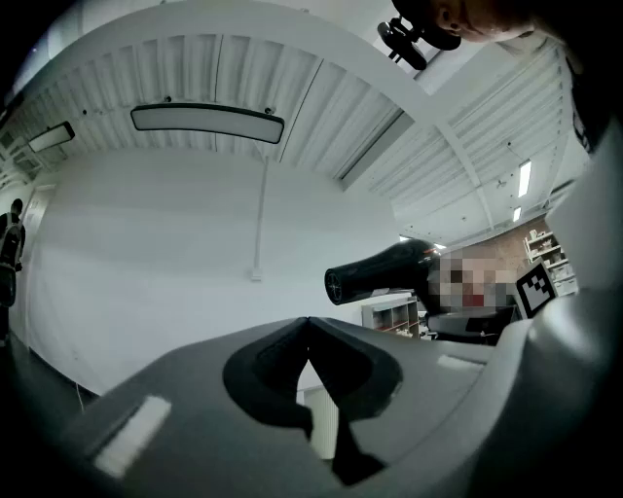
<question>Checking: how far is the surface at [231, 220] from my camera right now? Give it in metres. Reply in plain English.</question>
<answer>The depth is 1.10 m.</answer>
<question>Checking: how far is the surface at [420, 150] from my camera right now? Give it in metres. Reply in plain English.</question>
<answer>The depth is 1.36 m.</answer>
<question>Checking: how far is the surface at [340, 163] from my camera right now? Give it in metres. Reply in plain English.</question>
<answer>The depth is 1.65 m.</answer>
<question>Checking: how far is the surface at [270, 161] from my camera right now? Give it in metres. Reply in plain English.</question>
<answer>The depth is 1.46 m.</answer>
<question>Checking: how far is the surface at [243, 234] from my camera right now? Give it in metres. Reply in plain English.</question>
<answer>The depth is 1.11 m.</answer>
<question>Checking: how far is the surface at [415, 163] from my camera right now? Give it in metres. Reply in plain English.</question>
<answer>The depth is 1.57 m.</answer>
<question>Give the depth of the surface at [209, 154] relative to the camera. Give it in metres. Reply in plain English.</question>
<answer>I'd say 1.18 m.</answer>
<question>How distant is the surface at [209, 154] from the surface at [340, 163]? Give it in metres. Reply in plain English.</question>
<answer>Approximately 1.48 m.</answer>
